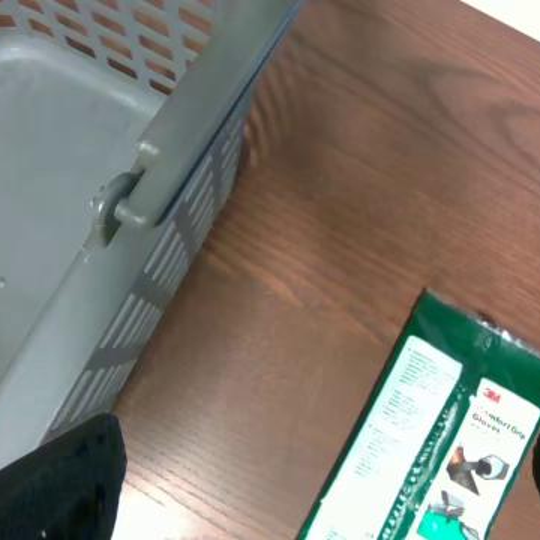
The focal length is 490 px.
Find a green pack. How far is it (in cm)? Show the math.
Location: (420, 480)
Edge pixels: (361, 414), (509, 490)
Span in pixels = √((509 - 361)² + (490 - 414)²) = 166 px
True span ≈ 13.6 cm
Depth = focal length · true span / span in pixels = 490 · 13.6 / 166 = 40.1 cm
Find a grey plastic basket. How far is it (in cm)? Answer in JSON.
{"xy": [20, 248], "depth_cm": 36.1}
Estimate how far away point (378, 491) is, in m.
0.379
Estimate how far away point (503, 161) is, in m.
0.463
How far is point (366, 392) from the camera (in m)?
0.402
